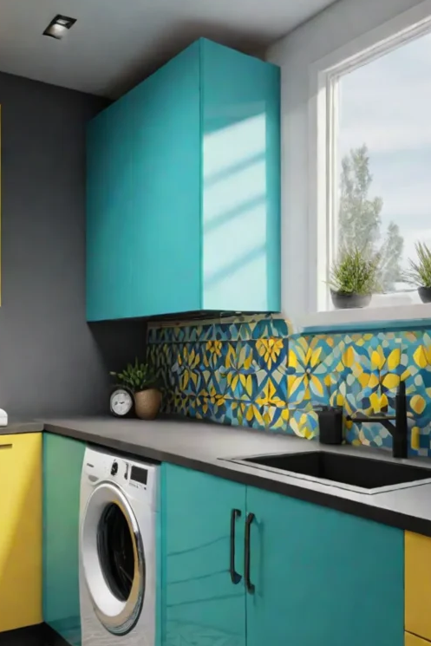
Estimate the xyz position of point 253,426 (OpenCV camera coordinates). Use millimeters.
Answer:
(162, 441, 2764)

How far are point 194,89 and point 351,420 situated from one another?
136 centimetres

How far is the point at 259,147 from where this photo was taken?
2.64m

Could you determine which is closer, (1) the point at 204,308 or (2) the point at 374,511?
(2) the point at 374,511

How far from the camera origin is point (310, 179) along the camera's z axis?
2.56 m

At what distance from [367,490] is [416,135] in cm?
135

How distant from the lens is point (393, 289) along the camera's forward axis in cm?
231

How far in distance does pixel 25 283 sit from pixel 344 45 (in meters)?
1.79

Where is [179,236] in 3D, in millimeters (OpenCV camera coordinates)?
(-140, -337, 2567)

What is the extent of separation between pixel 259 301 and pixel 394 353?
0.63 m

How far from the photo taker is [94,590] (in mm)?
2294

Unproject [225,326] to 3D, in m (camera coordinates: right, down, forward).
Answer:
(0.04, 0.02, 2.96)

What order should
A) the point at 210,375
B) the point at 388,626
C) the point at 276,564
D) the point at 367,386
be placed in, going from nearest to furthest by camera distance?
the point at 388,626 → the point at 276,564 → the point at 367,386 → the point at 210,375

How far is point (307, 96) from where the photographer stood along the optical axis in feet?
8.52

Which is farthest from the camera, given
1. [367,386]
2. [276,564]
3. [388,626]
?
[367,386]

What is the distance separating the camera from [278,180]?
2701 mm

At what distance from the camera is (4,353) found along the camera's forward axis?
3.10 m

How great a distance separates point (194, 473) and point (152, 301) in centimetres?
104

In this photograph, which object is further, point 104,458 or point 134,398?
point 134,398

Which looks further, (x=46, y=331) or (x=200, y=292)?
(x=46, y=331)

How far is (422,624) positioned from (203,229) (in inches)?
63.1

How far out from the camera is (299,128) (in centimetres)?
263

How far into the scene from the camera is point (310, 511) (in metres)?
1.48
